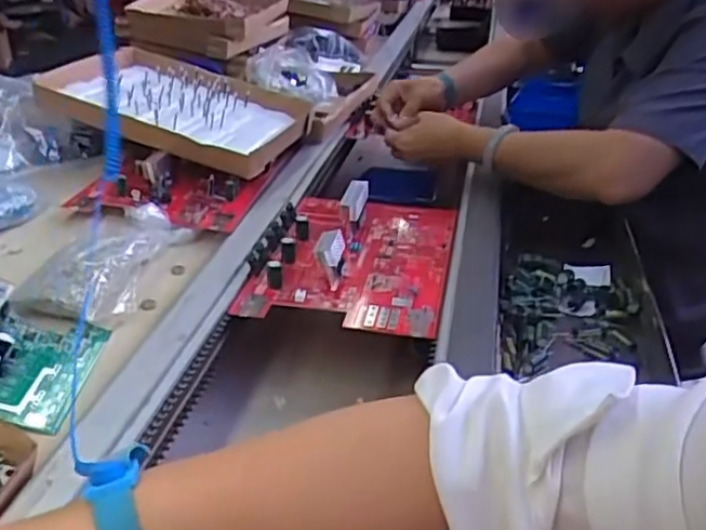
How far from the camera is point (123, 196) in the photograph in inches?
33.89

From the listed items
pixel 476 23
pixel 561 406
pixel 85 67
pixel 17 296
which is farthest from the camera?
pixel 476 23

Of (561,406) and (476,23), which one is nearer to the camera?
(561,406)

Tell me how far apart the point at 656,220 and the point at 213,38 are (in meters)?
0.801

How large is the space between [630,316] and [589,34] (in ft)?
1.777

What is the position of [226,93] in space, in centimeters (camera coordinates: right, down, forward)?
(-18.5, -25.1, 103.5)

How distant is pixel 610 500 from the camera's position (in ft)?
1.007

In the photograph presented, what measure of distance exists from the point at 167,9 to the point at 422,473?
4.487ft

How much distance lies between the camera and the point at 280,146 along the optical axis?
976 millimetres

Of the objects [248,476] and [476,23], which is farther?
[476,23]

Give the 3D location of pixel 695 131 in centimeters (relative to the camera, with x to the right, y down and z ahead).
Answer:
(38.8, -15.1, 80.0)

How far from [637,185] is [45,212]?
676 millimetres

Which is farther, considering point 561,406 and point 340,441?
point 340,441

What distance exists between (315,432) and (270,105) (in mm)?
812

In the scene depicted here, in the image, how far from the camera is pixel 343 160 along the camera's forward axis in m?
1.123

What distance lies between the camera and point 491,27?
84.72 inches

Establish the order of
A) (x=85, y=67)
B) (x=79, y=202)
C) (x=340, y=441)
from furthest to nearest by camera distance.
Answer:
(x=85, y=67), (x=79, y=202), (x=340, y=441)

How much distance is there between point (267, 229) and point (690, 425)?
0.571 meters

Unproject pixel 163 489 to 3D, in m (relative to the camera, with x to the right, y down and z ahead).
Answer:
(-0.094, 0.112, 0.351)

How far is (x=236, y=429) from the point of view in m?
0.709

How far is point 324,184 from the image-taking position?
1060 millimetres

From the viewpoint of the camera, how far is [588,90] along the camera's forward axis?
104.2 centimetres

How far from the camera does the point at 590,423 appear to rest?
1.035 feet
